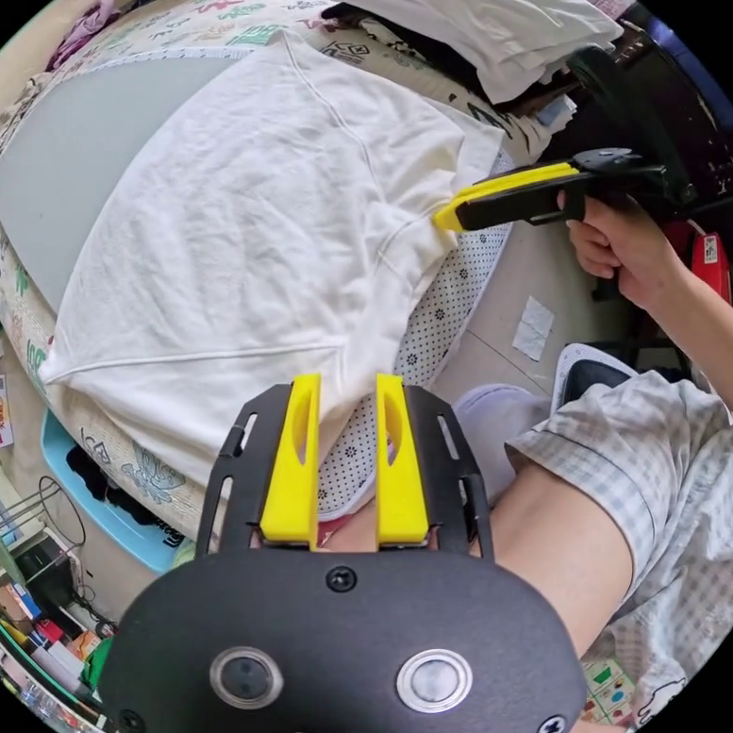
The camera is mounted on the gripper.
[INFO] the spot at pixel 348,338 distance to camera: 23.4 centimeters
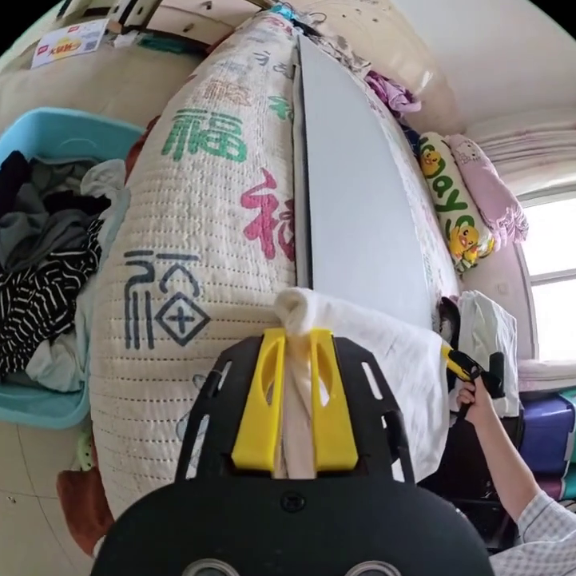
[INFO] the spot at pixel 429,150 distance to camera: 137.0 centimeters
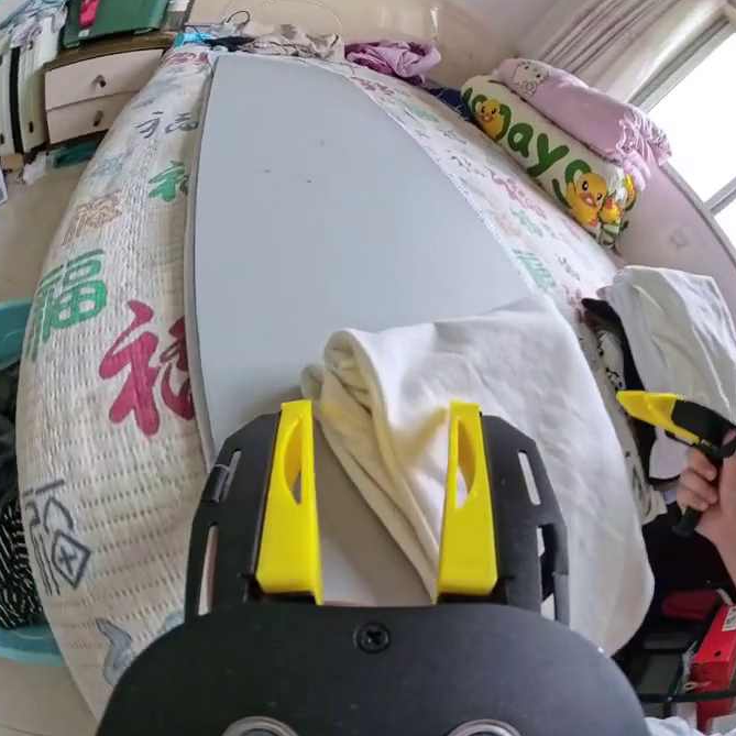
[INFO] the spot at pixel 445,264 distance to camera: 38.1 centimeters
